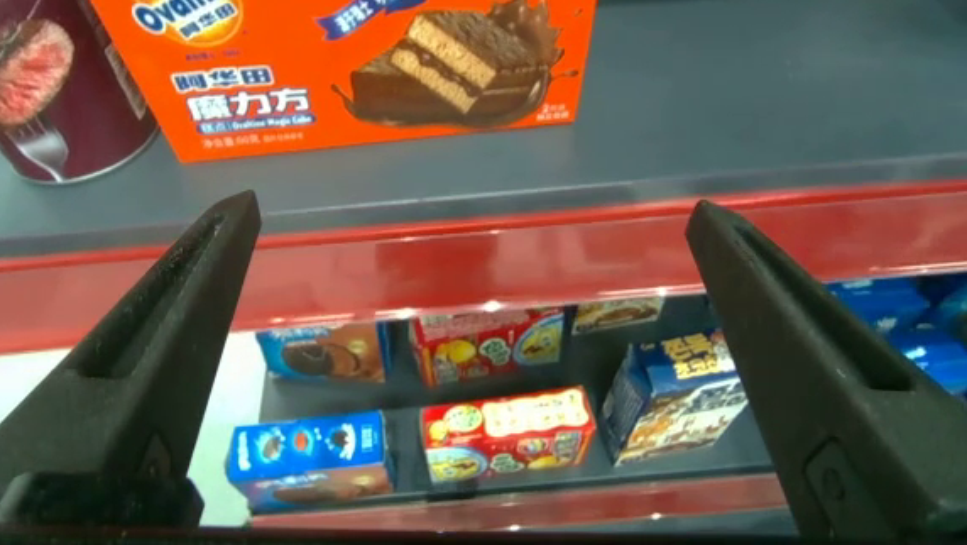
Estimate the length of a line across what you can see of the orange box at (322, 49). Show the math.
Actual size ≈ 16.8 cm
Edge pixels: (119, 49), (587, 49)
Apparent size = 587 - 119 = 468 px
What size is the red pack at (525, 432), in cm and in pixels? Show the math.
Actual size ≈ 14.3 cm
Edge pixels: (425, 446), (594, 423)
Apparent size = sqrt((594 - 425)^2 + (446 - 423)^2) = 171 px
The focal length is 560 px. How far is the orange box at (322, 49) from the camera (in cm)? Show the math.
Distance = focal length * actual size / apparent size = 560 * 16.8 / 468 = 20.1 cm
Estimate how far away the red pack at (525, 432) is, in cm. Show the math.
Distance = focal length * actual size / apparent size = 560 * 14.3 / 171 = 46.8 cm
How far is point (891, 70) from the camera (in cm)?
24.5
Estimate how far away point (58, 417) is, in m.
0.072
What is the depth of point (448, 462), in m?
0.476
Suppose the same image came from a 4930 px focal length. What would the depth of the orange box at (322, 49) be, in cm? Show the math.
Distance = focal length * actual size / apparent size = 4930 * 16.8 / 468 = 177.0 cm
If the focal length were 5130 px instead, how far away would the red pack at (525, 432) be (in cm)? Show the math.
Distance = focal length * actual size / apparent size = 5130 * 14.3 / 171 = 429.0 cm
